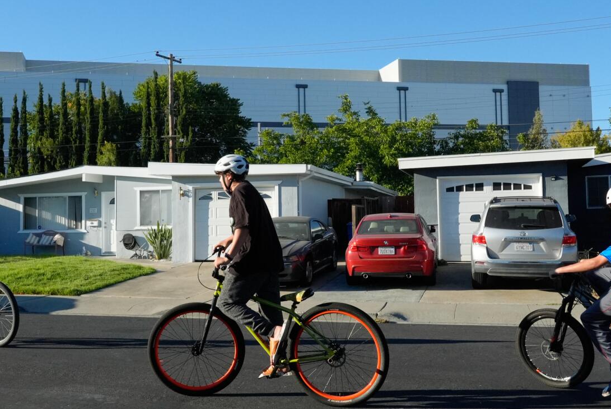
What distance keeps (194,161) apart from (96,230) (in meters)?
29.9

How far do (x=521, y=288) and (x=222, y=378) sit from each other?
9.90 m

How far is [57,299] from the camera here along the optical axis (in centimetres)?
1331

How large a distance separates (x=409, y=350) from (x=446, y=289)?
6526 mm

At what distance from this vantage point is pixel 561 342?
6.18m

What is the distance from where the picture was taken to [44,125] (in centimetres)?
5076

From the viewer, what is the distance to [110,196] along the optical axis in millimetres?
25673

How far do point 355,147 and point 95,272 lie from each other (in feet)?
91.3

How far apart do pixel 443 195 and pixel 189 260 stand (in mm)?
7523

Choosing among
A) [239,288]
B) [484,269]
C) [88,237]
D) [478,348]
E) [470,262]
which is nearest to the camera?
[239,288]

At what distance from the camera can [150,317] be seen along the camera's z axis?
37.7 feet

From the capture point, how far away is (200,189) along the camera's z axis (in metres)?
21.5

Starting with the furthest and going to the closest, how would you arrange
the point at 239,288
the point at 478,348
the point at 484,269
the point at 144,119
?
the point at 144,119 > the point at 484,269 > the point at 478,348 > the point at 239,288

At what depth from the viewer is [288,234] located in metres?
17.1

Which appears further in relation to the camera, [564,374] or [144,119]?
[144,119]

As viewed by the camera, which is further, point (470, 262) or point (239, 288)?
point (470, 262)

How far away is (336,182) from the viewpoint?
2519cm

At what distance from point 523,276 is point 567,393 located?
7.24m

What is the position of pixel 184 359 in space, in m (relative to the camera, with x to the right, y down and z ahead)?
(-1.00, 1.28, 6.01)

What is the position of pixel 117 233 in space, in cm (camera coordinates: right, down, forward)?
(-621, 94, 2395)

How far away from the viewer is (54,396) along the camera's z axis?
5969 millimetres

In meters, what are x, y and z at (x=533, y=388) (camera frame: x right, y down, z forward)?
(1.90, 1.54, 6.28)

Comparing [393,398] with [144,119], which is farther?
[144,119]
